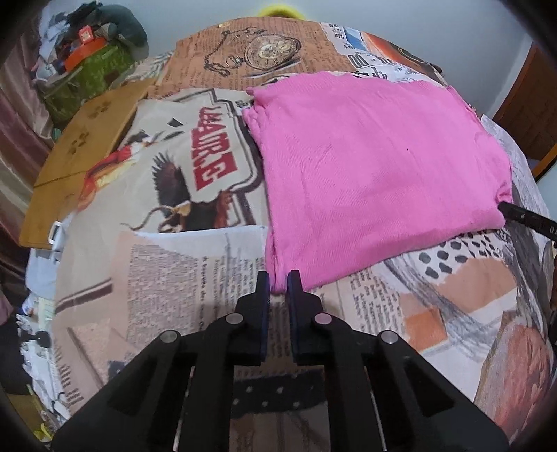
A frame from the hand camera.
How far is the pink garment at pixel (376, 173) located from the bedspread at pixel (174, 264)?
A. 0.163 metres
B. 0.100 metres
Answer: A
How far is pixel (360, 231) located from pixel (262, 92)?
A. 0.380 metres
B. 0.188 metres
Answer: B
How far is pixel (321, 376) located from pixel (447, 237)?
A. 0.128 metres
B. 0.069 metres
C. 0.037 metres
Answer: A
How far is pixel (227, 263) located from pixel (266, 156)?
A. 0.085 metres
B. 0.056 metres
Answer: A
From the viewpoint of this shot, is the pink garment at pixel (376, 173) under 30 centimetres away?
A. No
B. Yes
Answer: B
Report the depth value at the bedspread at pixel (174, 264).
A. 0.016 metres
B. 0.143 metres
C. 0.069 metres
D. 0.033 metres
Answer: B
